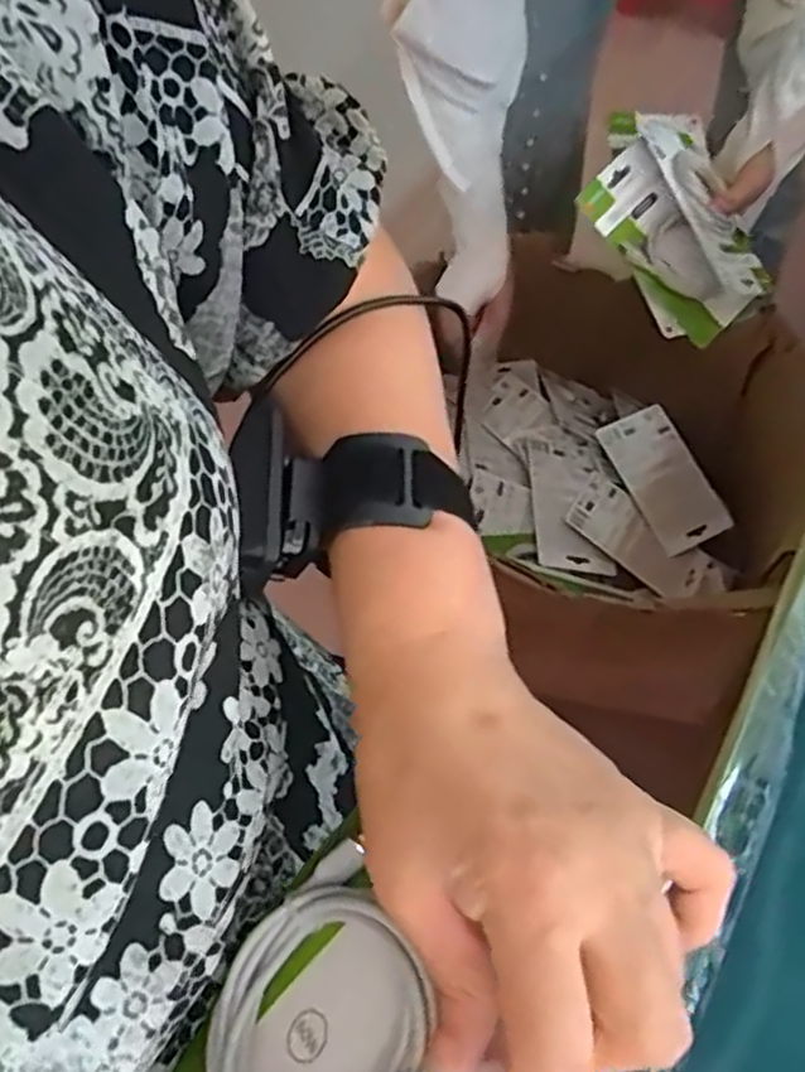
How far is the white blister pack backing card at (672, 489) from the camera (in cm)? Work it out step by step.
Endpoints: (626, 415), (702, 542)
Actual span ~ 18.6 cm
Span in pixels = sqrt((702 - 626)**2 + (542 - 415)**2) = 148 px
Focal length ~ 810 px
Depth = focal length * actual span / span in pixels = 810 * 18.6 / 148 = 101.8 cm
